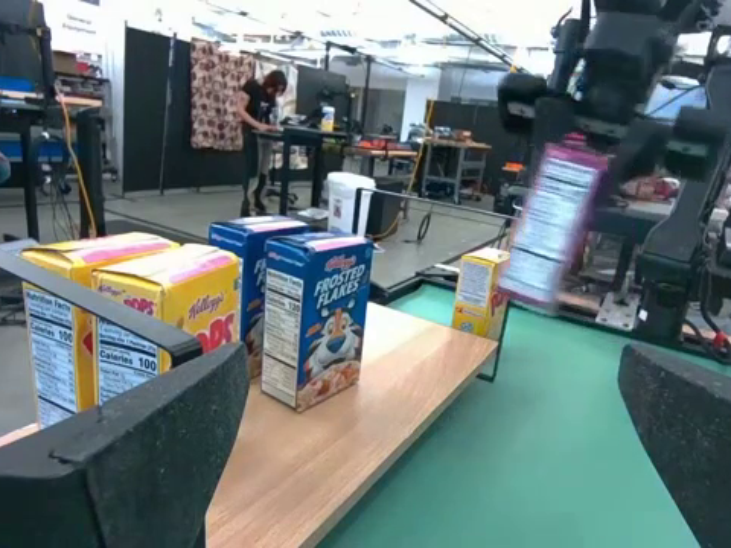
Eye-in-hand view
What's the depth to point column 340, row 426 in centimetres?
35.4
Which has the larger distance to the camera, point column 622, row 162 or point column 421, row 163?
point column 421, row 163
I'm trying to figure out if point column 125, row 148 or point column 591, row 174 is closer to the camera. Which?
point column 591, row 174
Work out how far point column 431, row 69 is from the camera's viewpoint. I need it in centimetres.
446.2
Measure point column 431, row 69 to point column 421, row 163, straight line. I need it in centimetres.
88.9
